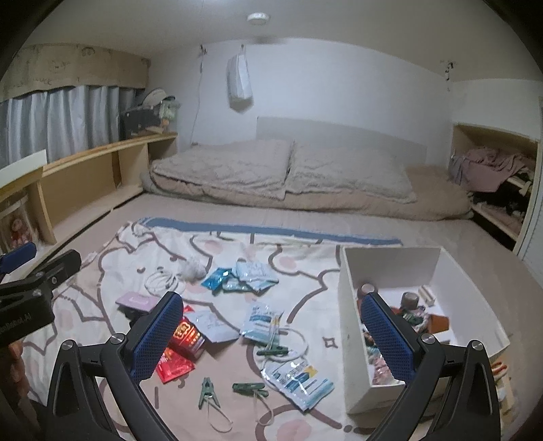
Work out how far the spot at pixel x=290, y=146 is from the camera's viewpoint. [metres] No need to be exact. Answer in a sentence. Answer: The z-distance from the camera to the spot at pixel x=290, y=146 is 1.08 m.
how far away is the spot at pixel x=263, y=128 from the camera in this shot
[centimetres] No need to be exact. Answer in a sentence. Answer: The spot at pixel x=263, y=128 sits 116 cm from the camera.
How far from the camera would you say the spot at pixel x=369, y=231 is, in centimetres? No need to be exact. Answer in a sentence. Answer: Measured from the camera, the spot at pixel x=369, y=231 is 76 cm away.
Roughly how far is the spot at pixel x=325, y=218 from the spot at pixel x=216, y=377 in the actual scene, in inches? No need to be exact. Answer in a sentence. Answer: The distance from the spot at pixel x=325, y=218 to the spot at pixel x=216, y=377 is 29 in.
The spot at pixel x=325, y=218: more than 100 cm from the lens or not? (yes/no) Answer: no
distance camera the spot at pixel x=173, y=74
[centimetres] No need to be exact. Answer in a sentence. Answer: The camera sees the spot at pixel x=173, y=74 at a depth of 100 cm.
